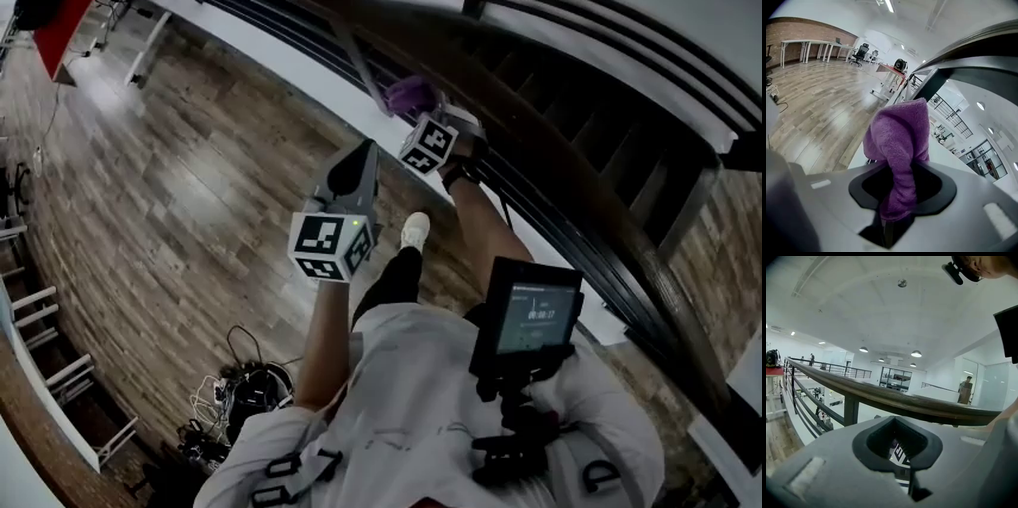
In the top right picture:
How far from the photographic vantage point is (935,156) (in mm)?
1526

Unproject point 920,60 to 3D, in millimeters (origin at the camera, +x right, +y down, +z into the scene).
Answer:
(2574, -6393, 5320)

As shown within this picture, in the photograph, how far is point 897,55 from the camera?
5.586m

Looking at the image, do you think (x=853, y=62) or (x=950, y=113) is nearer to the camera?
(x=853, y=62)

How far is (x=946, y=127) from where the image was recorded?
14.803 ft

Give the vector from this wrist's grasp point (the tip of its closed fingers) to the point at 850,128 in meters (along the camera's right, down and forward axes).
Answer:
(-0.572, -0.019, 0.847)

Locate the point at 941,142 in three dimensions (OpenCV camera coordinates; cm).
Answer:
(524.7, 180.3, 666.6)

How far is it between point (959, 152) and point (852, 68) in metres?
9.447

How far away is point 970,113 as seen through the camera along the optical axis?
11.633 feet

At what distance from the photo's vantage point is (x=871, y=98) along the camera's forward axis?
1675 millimetres

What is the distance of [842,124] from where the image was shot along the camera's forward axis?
0.927 meters

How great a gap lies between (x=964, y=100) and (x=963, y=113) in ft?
3.507

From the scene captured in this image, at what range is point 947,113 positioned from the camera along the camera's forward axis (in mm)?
4339

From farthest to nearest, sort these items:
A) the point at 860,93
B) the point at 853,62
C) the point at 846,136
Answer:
the point at 853,62
the point at 860,93
the point at 846,136

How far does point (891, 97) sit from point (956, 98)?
6125 millimetres

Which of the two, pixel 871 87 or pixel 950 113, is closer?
pixel 871 87

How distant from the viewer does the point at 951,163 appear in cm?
105.9

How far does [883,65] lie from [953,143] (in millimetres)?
8356

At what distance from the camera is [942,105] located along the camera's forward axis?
4.283 meters

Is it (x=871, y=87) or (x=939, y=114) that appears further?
(x=939, y=114)

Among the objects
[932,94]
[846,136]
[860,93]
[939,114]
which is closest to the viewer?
[932,94]

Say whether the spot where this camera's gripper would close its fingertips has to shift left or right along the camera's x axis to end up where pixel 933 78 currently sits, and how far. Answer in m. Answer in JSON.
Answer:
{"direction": "right", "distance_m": 0.087}

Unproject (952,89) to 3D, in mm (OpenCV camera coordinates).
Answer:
(5848, -3591, 5314)

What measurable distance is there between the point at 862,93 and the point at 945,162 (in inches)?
93.90

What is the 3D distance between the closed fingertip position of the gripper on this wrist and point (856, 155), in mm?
720

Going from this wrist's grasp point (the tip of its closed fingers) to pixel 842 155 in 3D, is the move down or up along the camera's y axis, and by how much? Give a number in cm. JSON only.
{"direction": "down", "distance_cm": 25.3}

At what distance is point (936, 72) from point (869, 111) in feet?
4.429
